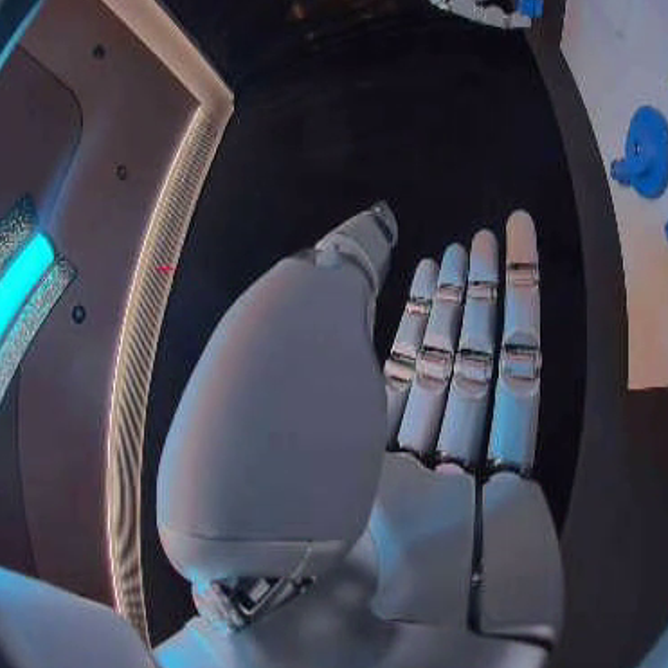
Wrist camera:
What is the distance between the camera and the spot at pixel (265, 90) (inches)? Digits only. 46.3
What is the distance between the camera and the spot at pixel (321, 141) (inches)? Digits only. 34.3
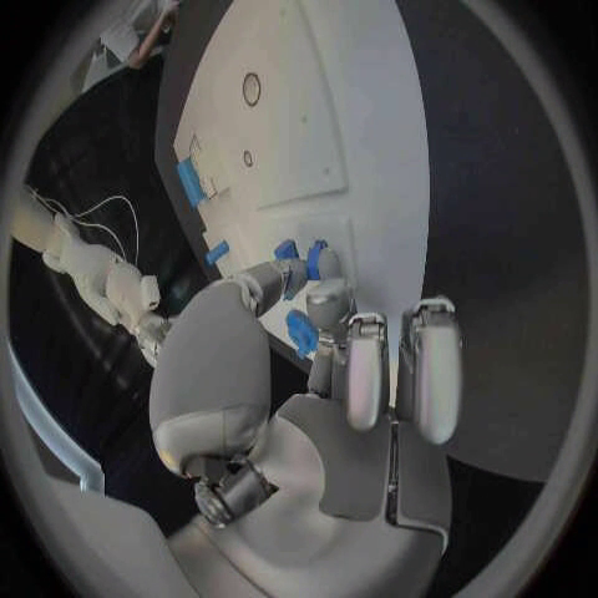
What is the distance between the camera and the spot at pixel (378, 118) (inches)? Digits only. 2.6
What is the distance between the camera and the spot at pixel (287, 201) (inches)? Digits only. 5.5
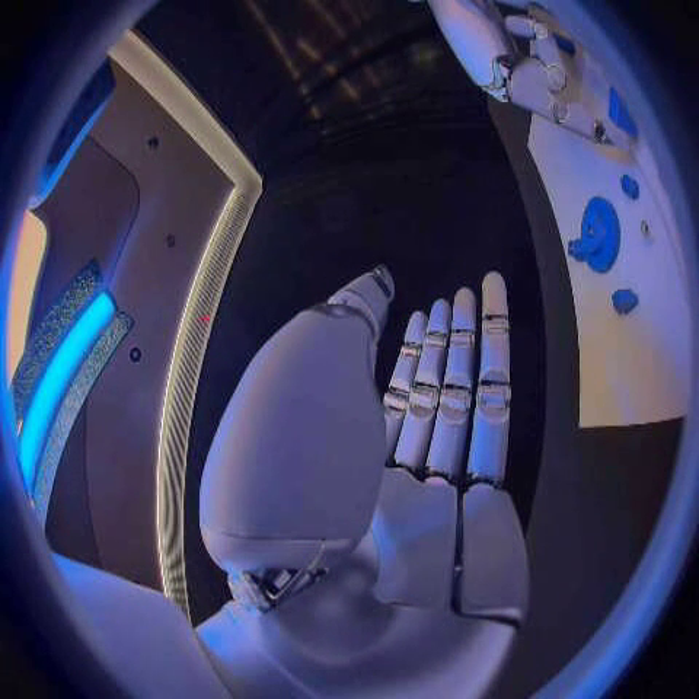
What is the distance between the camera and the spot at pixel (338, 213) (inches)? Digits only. 35.9
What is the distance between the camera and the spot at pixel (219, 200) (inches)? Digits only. 49.1
